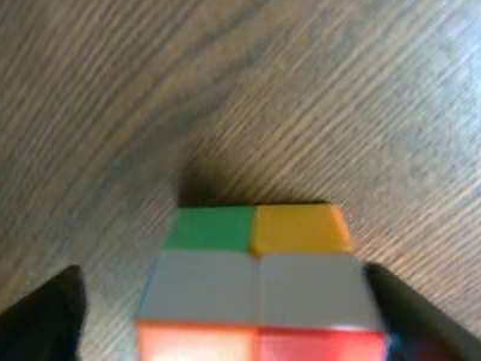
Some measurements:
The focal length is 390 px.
* **lateral and vertical TCP move to the cube at pixel [302, 228]:** 1.0 inches to the right, then 0.3 inches up
* **gripper advance to level with the cube at pixel [302, 228]:** 0.6 inches
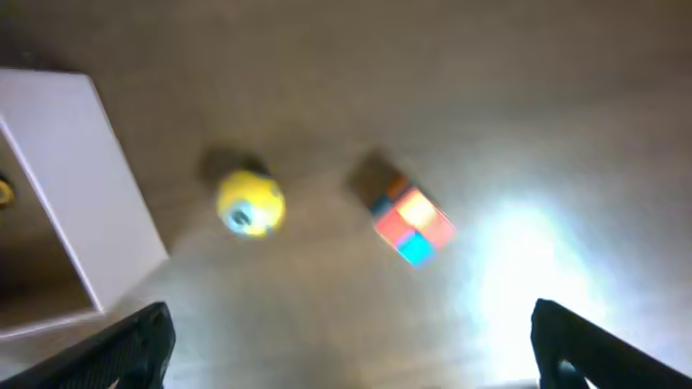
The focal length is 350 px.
* **gripper advance to level with the yellow toy at pixel [251, 203]:** 7.4 inches
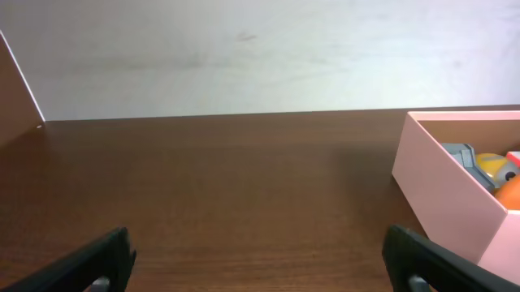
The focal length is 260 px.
* **gripper advance to level with the yellow toy at pixel [497, 166]:** 8.0 inches
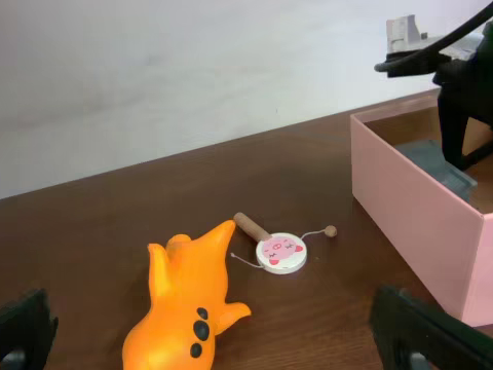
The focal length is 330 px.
* **gripper advance to level with the orange animal:** 3.0 inches
